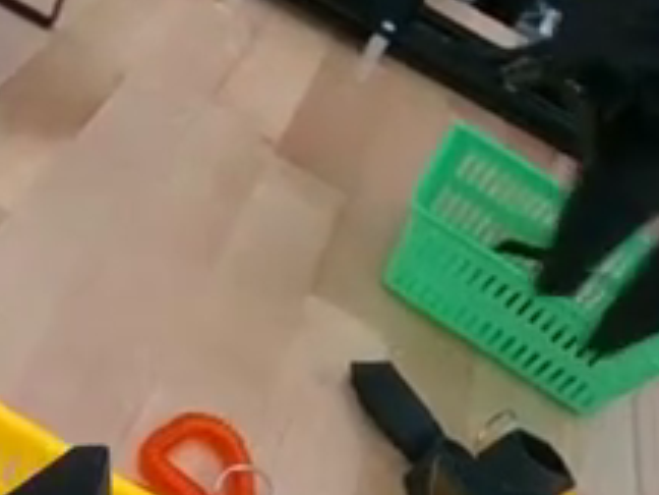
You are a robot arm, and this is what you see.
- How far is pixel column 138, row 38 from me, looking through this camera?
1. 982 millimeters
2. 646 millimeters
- 2
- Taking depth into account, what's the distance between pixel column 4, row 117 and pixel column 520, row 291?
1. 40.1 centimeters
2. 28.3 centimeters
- 2
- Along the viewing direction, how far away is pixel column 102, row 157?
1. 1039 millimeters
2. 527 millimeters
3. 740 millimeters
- 2
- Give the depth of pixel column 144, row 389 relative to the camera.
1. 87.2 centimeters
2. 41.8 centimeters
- 2
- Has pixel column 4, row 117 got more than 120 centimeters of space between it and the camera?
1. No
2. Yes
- 1
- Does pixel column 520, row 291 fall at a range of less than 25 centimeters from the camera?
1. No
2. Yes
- 1
